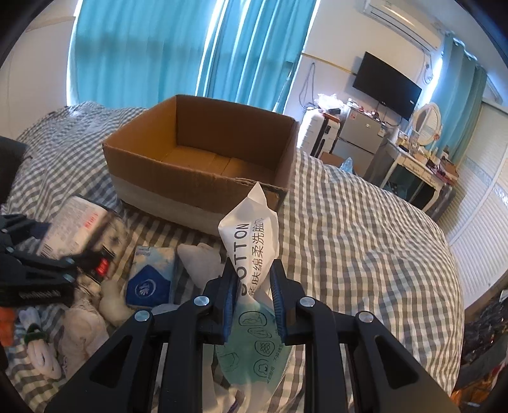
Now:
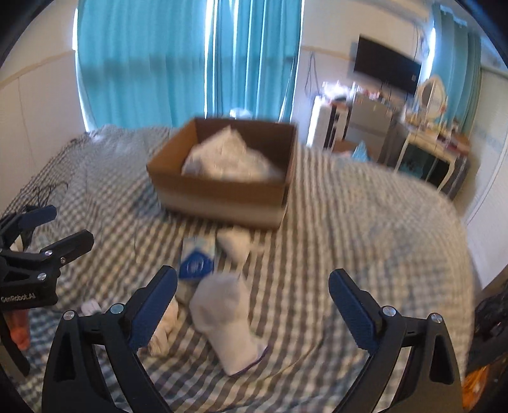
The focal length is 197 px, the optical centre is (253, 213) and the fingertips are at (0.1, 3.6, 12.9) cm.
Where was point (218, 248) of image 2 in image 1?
[178, 266]
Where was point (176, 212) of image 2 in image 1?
[133, 209]
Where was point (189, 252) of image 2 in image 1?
[140, 267]
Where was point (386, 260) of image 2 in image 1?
[382, 295]
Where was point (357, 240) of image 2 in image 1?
[351, 270]
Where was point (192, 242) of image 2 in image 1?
[146, 254]
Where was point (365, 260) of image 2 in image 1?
[359, 295]
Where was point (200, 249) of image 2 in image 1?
[154, 264]
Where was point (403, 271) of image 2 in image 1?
[400, 310]
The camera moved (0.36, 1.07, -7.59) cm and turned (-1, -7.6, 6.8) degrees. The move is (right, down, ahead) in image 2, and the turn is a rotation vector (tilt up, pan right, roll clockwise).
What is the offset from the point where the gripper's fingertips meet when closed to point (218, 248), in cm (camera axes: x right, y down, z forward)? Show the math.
In image 1: (178, 266)
Lens distortion: too large to triangulate
Estimated depth: about 29.7 cm
Right of the camera: about -5.5 cm
Down from the camera: about 5.5 cm
From the fingertips = (right, down, depth) - fingertips = (-5.5, 5.5, 29.7) - (0.1, 3.6, 12.9) = (-5.6, 1.9, 16.8) cm
Between the fingers? no
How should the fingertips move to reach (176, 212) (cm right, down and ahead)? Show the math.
In image 1: (133, 209)
Lens distortion: too large to triangulate
Estimated depth: about 34.1 cm
Right of the camera: about -14.3 cm
Down from the camera: about -0.3 cm
From the fingertips = (right, down, depth) - fingertips = (-14.3, -0.3, 34.1) - (0.1, 3.6, 12.9) = (-14.4, -3.9, 21.2) cm
Between the fingers? no
